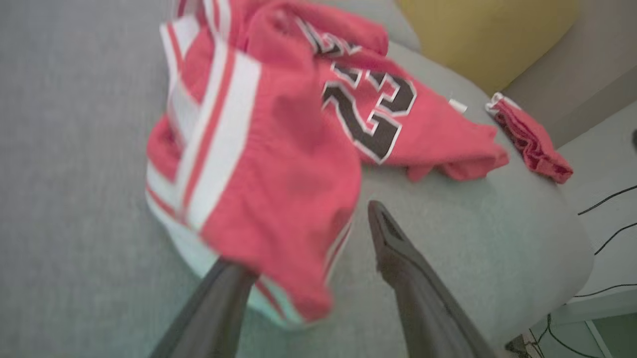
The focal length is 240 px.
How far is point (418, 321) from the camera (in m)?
0.064
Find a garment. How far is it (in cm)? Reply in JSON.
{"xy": [545, 160], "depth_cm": 37.4}
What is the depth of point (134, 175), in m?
0.117
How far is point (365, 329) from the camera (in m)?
0.140
